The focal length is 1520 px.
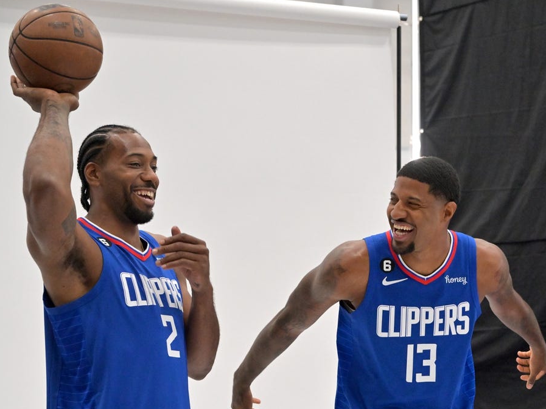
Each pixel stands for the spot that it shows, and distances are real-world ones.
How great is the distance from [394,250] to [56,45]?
2275mm

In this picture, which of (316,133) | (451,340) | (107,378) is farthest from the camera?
(316,133)

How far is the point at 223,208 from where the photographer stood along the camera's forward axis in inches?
393

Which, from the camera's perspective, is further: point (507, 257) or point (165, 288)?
point (507, 257)

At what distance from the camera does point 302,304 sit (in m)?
6.58

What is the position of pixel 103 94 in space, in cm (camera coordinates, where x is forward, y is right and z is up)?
(950, -105, 69)

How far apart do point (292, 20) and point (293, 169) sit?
1.04 metres

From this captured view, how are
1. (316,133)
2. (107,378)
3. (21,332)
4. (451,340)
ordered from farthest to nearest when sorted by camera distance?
1. (316,133)
2. (21,332)
3. (451,340)
4. (107,378)

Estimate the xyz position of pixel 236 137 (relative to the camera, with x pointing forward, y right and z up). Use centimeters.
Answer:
(1010, -24, 44)

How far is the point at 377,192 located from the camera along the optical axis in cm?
1081

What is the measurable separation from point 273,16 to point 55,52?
5.72 meters

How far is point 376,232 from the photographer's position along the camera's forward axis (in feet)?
35.3

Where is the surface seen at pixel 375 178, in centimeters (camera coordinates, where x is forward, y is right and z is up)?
(1079, 72, 19)

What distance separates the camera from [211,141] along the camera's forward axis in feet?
32.7

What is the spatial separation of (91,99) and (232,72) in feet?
3.75

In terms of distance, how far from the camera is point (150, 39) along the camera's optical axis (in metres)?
9.72

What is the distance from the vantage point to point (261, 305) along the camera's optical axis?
10087mm

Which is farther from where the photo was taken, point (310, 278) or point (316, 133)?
point (316, 133)

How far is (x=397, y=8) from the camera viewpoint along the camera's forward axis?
1171 cm

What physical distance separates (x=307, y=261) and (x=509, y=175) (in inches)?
58.9

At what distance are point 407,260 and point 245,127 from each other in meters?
3.74

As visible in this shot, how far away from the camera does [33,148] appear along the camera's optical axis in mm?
4191
